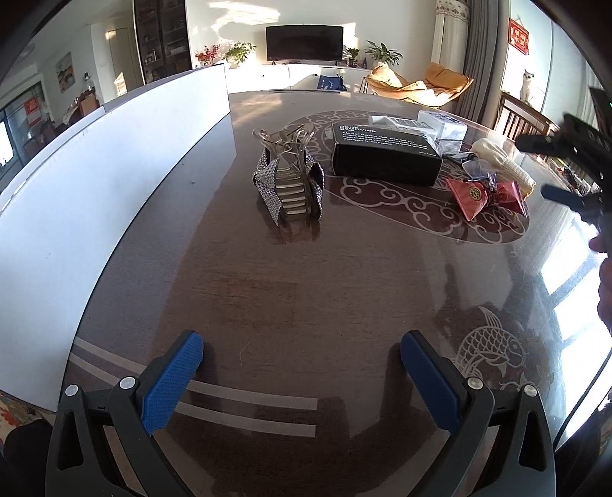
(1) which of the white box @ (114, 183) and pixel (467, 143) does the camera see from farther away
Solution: pixel (467, 143)
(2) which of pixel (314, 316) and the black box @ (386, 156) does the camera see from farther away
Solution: black box @ (386, 156)
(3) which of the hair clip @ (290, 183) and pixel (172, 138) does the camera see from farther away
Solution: pixel (172, 138)
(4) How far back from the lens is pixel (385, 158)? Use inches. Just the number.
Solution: 7.6
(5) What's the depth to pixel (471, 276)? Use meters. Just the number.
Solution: 0.143
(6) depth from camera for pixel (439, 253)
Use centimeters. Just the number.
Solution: 15.7
